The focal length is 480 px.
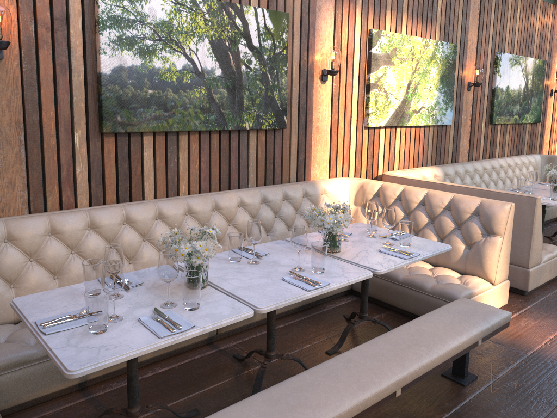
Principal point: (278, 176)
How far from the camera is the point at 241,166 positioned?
4.10m

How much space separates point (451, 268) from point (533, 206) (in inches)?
34.6

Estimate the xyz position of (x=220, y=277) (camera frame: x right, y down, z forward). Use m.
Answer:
(-0.30, 0.52, 2.48)

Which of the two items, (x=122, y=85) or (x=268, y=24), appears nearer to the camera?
(x=122, y=85)

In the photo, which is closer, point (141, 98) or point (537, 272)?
point (141, 98)

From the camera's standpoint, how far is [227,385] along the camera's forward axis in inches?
106

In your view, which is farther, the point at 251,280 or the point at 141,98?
the point at 141,98

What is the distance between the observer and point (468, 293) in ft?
10.9

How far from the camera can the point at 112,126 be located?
3.27 meters

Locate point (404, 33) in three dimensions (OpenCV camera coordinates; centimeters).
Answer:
(139, -158, 532)

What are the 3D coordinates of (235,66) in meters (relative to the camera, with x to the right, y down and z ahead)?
(-0.34, -0.88, 3.86)

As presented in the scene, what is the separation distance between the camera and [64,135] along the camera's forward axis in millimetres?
3137

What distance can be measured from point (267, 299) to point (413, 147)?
3958mm

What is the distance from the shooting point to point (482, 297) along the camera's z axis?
136 inches

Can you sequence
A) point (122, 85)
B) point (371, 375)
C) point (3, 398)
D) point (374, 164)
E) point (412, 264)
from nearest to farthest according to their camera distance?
point (371, 375)
point (3, 398)
point (122, 85)
point (412, 264)
point (374, 164)

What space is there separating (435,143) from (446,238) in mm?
2382

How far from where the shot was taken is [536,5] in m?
7.34

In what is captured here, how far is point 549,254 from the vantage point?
14.0 feet

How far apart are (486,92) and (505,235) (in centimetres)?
366

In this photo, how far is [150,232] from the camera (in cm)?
337

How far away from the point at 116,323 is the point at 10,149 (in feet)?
5.25

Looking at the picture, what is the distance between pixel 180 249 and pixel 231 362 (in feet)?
3.63

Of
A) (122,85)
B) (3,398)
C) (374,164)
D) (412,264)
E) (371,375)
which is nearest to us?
(371,375)
